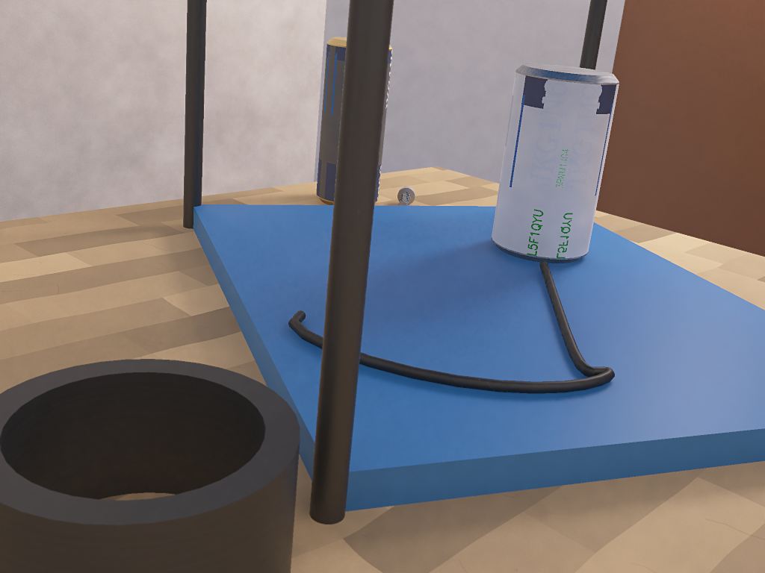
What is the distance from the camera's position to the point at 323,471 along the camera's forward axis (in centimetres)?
29.5

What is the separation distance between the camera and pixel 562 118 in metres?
0.53

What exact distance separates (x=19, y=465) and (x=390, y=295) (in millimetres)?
247

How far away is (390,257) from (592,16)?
0.28m

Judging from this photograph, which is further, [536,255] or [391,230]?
[391,230]

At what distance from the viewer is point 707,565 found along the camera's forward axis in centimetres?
30.0

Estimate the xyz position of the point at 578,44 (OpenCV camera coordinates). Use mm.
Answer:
(706, -873, 3095)

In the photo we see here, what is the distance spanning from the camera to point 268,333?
1.353 feet

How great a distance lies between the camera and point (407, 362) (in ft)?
1.30

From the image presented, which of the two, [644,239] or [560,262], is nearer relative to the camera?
[560,262]

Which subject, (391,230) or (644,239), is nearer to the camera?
(391,230)

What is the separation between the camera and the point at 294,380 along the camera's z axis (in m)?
0.37

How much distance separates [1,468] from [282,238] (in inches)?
13.47

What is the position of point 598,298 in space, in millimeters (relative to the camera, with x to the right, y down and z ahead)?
(128, 7, 509)

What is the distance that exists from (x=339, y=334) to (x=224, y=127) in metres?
0.72

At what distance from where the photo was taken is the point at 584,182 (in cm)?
54.8

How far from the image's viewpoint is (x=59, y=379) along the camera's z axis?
28.2cm
